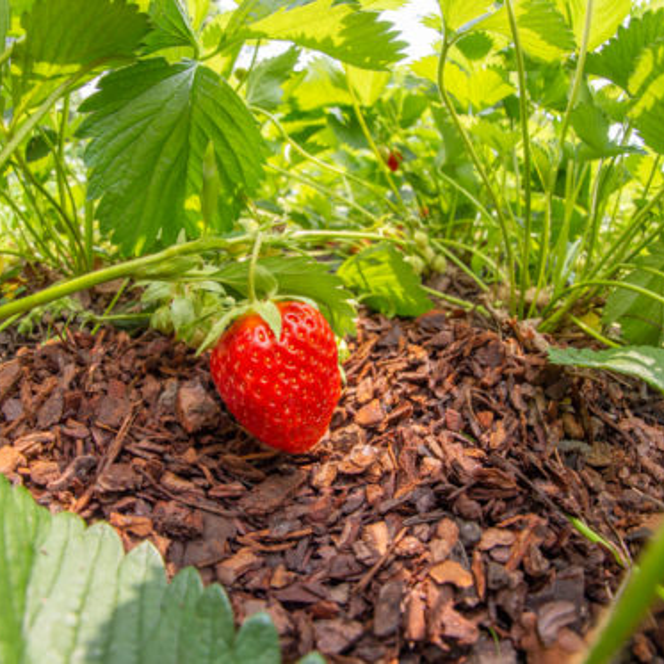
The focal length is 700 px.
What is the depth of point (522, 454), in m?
0.220
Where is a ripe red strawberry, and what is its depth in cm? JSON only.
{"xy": [280, 376], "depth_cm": 20.9}
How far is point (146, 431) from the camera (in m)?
0.232
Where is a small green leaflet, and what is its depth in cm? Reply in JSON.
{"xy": [164, 148], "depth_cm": 23.1}
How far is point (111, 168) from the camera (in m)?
0.226
